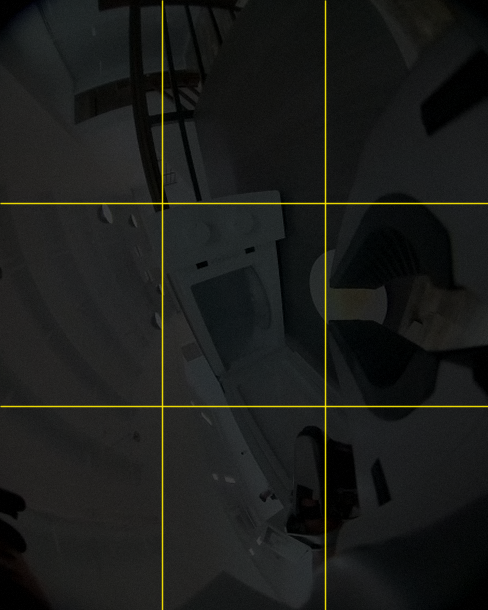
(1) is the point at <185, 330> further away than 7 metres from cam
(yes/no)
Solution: no
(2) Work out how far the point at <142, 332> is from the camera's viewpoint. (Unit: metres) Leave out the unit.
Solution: 4.97
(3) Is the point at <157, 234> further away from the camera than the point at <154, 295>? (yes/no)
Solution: no
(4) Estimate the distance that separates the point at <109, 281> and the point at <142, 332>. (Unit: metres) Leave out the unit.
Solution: 1.93
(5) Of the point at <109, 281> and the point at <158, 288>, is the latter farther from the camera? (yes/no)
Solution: yes
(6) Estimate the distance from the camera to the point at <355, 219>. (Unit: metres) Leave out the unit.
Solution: 0.06
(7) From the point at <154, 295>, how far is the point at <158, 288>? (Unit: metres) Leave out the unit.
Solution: 0.34
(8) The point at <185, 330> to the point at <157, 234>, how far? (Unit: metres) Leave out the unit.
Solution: 6.13
